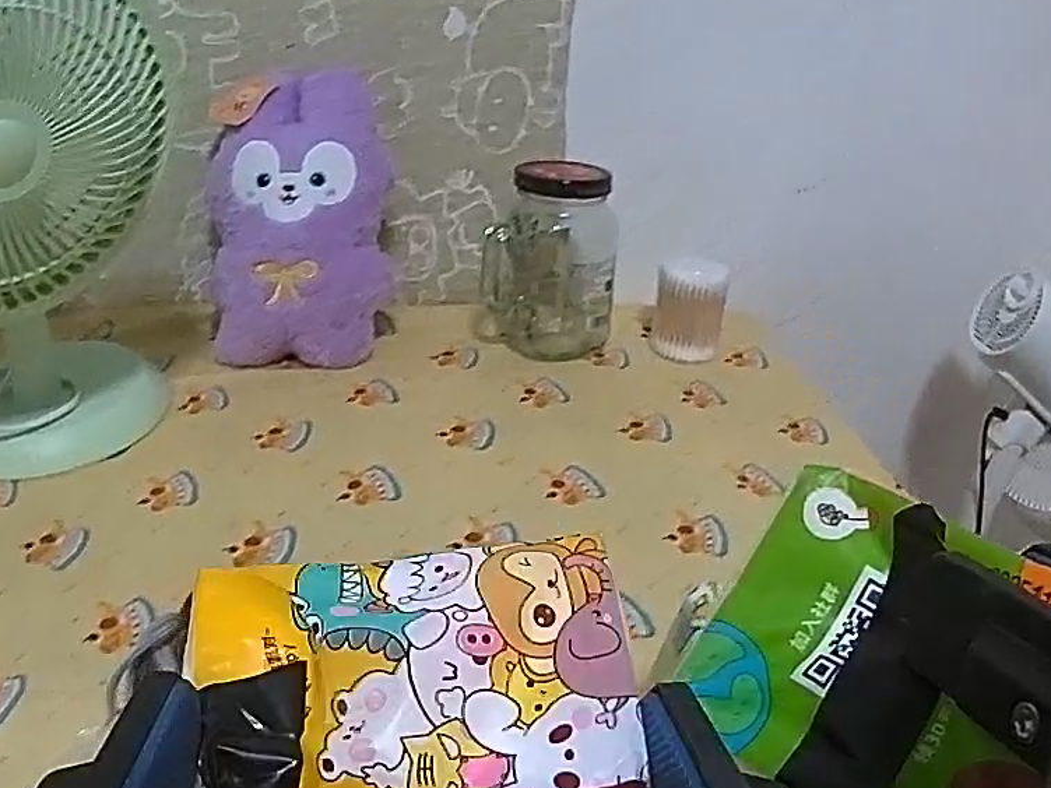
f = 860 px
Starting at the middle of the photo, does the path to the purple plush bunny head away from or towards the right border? Away from
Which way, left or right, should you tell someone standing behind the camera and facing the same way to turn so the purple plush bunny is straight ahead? Left
